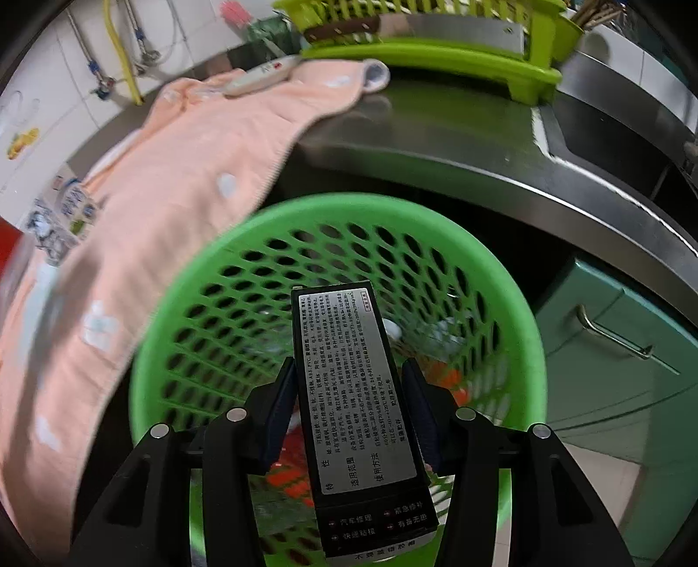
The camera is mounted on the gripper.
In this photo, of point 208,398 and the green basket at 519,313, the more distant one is point 208,398.
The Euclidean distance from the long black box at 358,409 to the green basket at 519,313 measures 10.3 centimeters.
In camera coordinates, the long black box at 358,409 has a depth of 9.4 centimeters.
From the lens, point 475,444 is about 6.1 centimeters away.
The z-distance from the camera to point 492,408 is 13.7 centimeters.
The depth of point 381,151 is 18.4 centimeters.
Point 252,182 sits 22.9 centimeters from the camera.
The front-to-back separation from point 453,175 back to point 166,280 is 2.8 centimeters.
